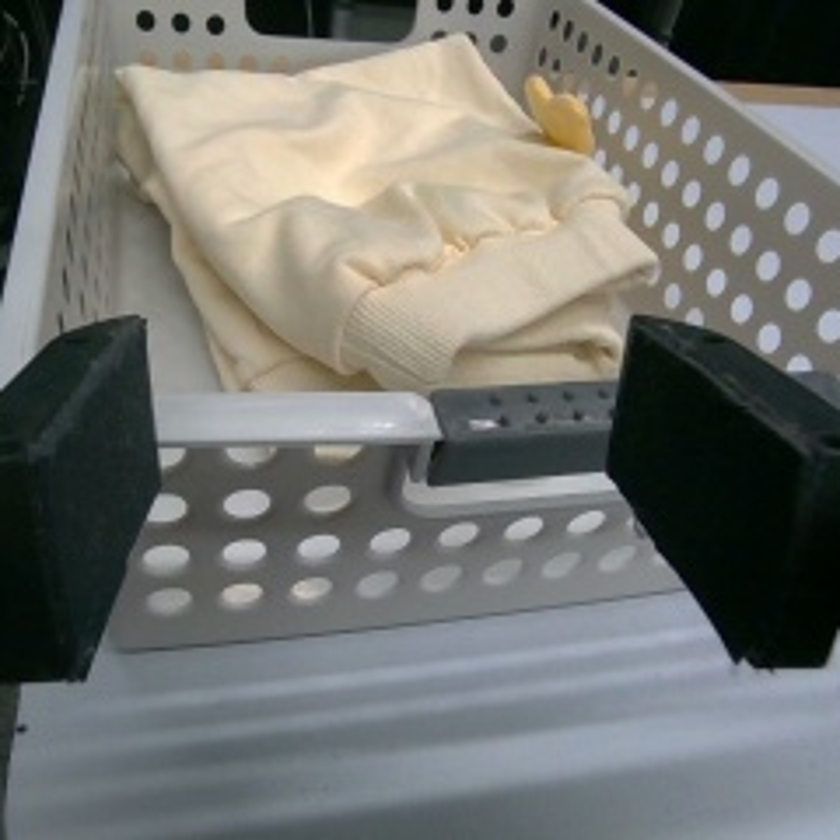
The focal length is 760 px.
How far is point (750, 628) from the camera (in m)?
0.082
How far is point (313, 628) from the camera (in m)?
0.176
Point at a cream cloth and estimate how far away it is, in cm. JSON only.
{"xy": [404, 246], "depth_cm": 20.3}
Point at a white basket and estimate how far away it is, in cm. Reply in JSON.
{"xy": [299, 544], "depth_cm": 15.1}
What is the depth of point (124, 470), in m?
0.093
